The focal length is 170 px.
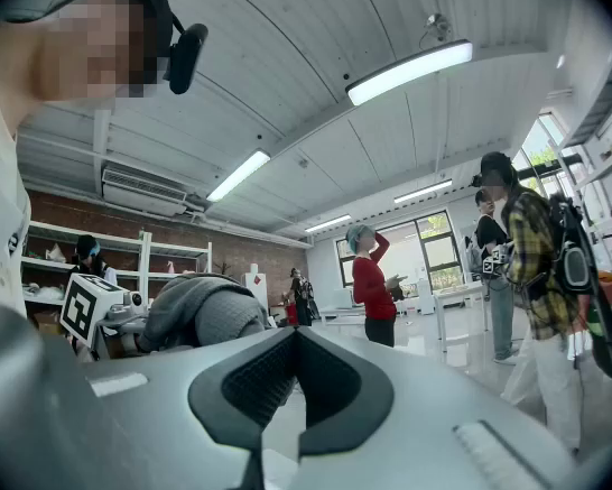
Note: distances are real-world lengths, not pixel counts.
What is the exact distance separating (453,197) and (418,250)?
5.732 feet

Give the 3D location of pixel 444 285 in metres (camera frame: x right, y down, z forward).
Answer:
(3.834, 1.104, 3.876)

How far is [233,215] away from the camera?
3.651 meters

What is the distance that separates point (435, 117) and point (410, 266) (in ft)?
12.550

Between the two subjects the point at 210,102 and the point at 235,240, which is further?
the point at 235,240

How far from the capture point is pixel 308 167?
2498 mm

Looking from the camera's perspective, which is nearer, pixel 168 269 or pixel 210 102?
pixel 210 102

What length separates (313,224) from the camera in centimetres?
457.9

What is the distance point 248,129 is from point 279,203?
184.4 cm

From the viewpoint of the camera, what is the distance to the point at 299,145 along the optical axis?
5.789ft

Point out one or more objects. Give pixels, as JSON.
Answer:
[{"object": "laundry", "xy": [196, 311]}]

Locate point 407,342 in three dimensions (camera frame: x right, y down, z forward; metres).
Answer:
(1.674, 1.598, 2.319)

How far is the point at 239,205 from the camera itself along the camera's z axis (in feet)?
10.742

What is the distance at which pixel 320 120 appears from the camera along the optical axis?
5.123 feet

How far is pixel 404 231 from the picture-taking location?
457.4 centimetres

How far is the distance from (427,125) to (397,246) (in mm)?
3513

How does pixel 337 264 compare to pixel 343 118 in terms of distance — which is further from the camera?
pixel 337 264

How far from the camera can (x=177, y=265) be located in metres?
2.583
